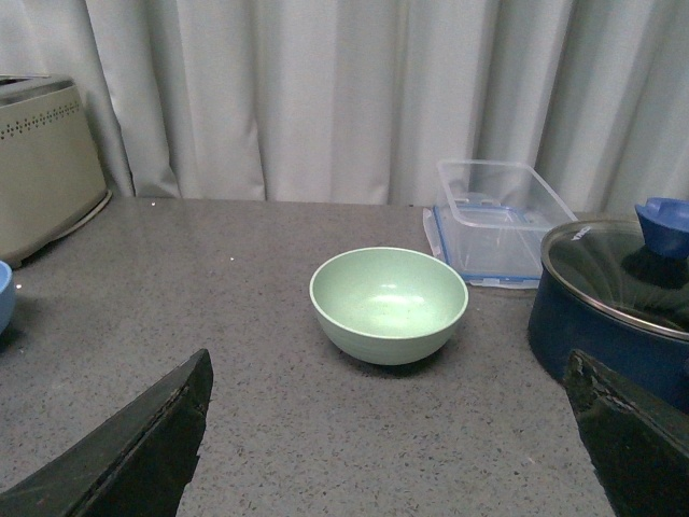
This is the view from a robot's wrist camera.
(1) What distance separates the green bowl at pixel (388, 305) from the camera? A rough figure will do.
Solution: Approx. 43 cm.
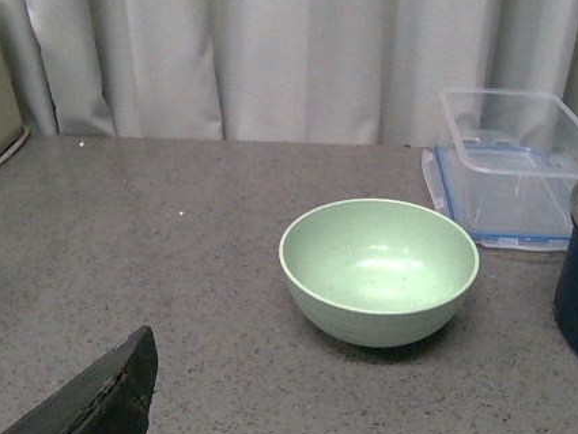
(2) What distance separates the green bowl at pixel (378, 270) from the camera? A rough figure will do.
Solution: Approx. 42 cm.
